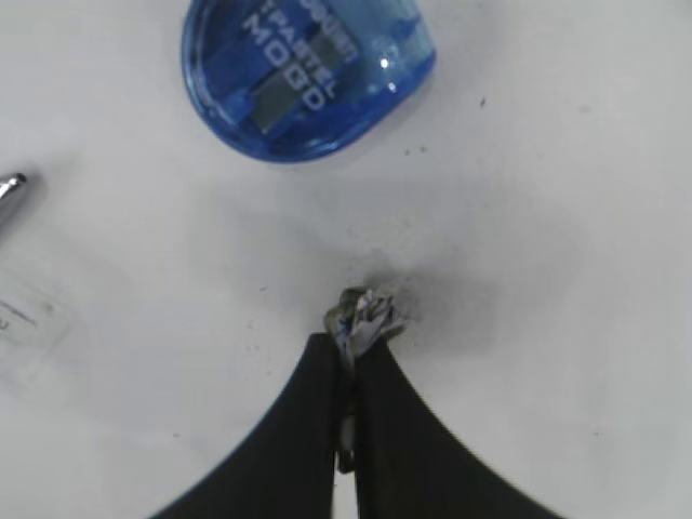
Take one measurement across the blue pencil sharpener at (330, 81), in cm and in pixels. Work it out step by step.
Real size ≈ 4.0 cm
Edges: (184, 81), (423, 81)
Size in pixels = 423 − 184 = 239 px
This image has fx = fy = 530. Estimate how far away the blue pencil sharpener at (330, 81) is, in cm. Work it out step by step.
Distance = focal length × real size ÷ size in pixels = 530 × 4.0 ÷ 239 = 8.9 cm
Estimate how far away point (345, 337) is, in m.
0.11
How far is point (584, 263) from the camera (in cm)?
12.1
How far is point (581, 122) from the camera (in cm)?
11.0
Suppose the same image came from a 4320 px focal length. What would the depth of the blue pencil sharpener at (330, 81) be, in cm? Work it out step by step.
Distance = focal length × real size ÷ size in pixels = 4320 × 4.0 ÷ 239 = 72.3 cm
